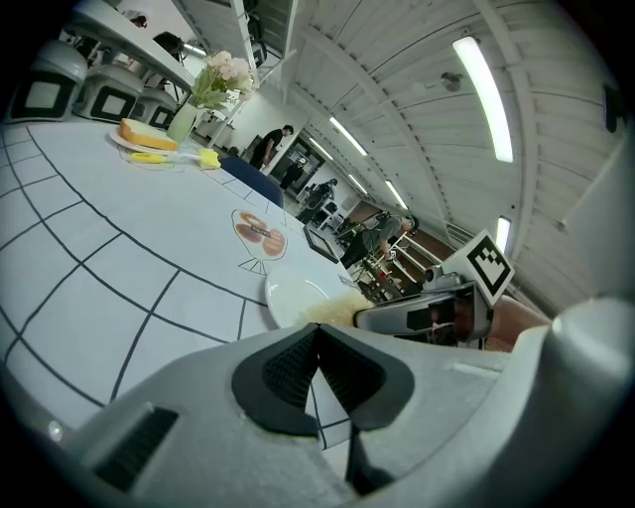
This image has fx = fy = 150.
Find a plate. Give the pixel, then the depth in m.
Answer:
(295, 293), 0.21m
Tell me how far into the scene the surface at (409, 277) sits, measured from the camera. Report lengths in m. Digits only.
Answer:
3.54
